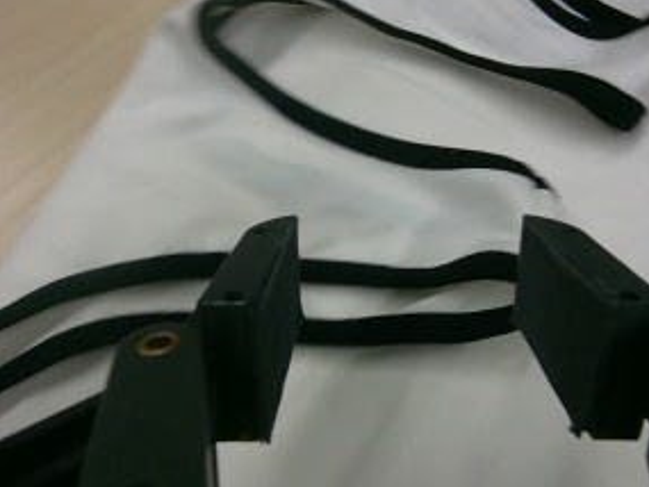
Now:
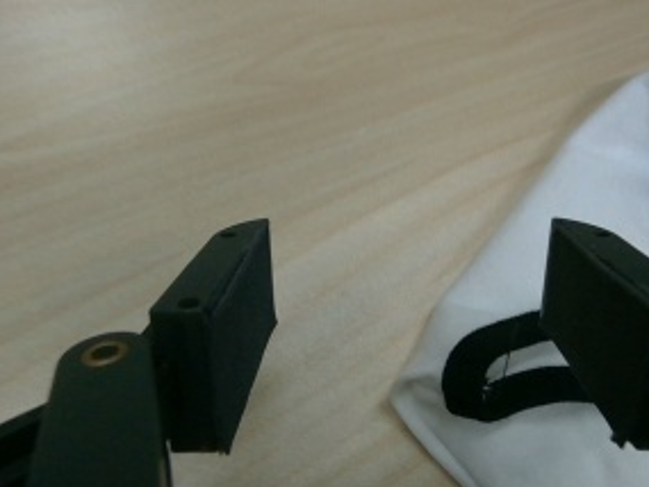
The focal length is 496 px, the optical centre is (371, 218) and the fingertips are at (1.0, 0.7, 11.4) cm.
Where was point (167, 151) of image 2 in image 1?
out of view
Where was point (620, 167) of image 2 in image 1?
[153, 119]
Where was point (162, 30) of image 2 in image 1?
out of view
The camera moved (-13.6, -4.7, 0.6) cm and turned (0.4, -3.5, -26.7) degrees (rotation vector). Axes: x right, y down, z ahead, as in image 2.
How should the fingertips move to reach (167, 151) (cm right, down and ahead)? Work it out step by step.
Same point in image 1: out of view, so can't triangulate
Depth ≈ 15.3 cm
Right of the camera = (x − centre x) × depth / focal length = (167 − 371) × 15.3 / 496 = -6.3 cm
Down from the camera = (y − centre y) × depth / focal length = (151 − 218) × 15.3 / 496 = -2.1 cm
From the fingertips = (right, down, depth) − fingertips = (-6.3, -2.1, 15.3) − (1.0, 0.7, 11.4) = (-7.3, -2.8, 3.9) cm
Between the fingers? no
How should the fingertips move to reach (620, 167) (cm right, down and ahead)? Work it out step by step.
Same point in image 1: (153, 119)
Lens distortion: small
With the camera's turn undone = (153, 119) rotated by (-0.4, 3.5, 26.7) degrees = (252, 46)
Disparity in x = 252 − 620 = -368 px
Pixels from centre = 252 − 371 = -119 px
Depth = (focal length × move right − pixels from centre × move ahead) / disparity = (496 × (-13.6) − (-119) × 0.6) / (-368) = (-6745.6 − (-71.4)) / (-368) = -6674.2 / (-368) = 18.1 cm
Right of the camera = (x − centre x) × depth / focal length = (620 − 371) × 18.1 / 496 = 9.1 cm
Down from the camera = (y − centre y) × depth / focal length = (167 − 218) × 18.1 / 496 = -1.9 cm
From the fingertips = (right, down, depth) − fingertips = (9.1, -1.9, 18.1) − (1.0, 0.7, 11.4) = (8.1, -2.6, 6.7) cm
Between the fingers? no
